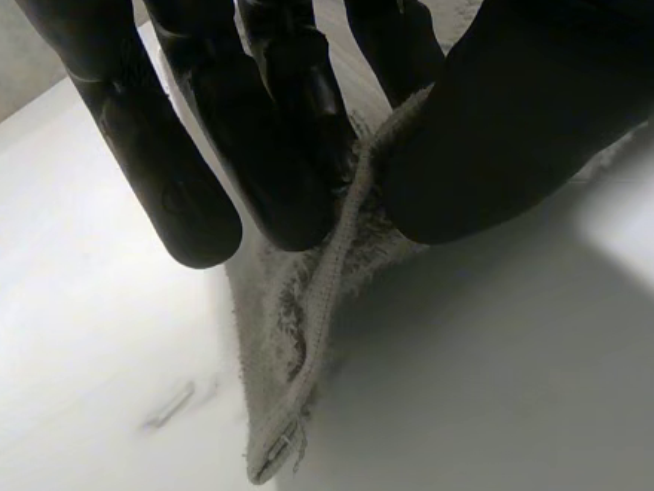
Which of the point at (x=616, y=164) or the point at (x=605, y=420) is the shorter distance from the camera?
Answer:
point at (x=605, y=420)
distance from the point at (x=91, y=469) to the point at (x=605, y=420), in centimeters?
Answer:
13.6
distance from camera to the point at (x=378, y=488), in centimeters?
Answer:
11.7
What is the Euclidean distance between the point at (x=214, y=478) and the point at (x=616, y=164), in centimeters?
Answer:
12.6
